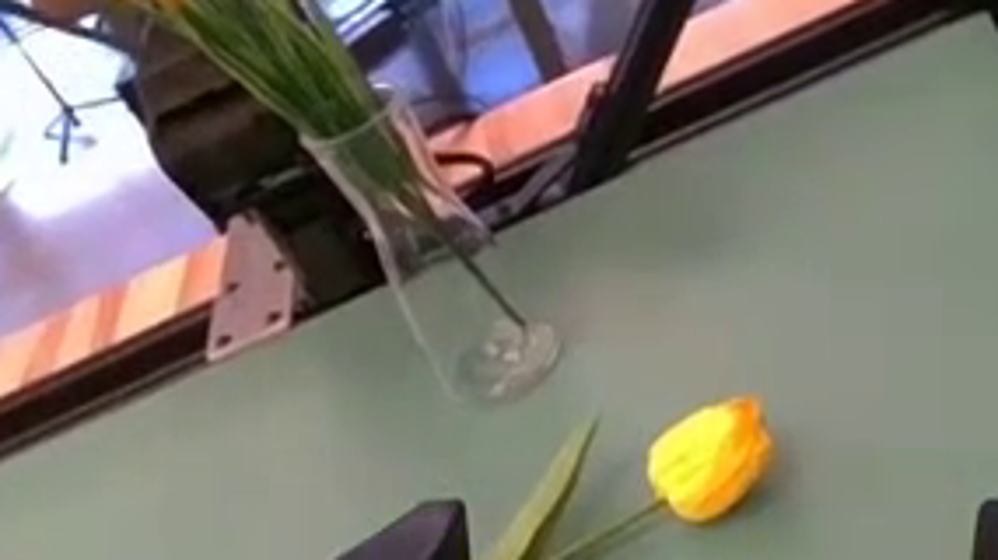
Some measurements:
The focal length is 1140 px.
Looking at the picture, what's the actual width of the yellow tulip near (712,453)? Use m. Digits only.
0.044
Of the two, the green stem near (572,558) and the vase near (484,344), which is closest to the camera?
green stem
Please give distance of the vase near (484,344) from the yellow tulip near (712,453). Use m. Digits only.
0.163
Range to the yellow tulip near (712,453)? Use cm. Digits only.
39.6
